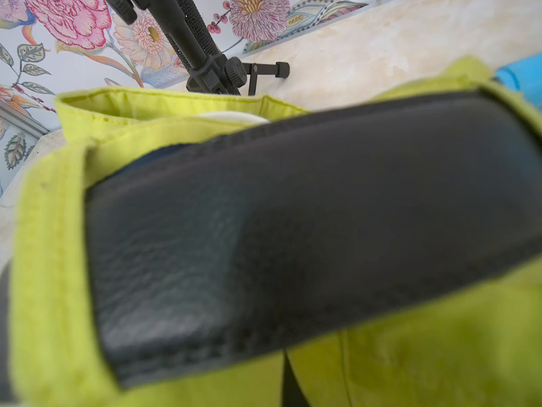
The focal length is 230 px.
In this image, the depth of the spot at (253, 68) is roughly 225 mm.
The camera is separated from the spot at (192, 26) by 162 mm.
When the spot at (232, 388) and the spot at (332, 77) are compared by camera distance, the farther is the spot at (332, 77).
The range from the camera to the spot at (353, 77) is 235 mm.
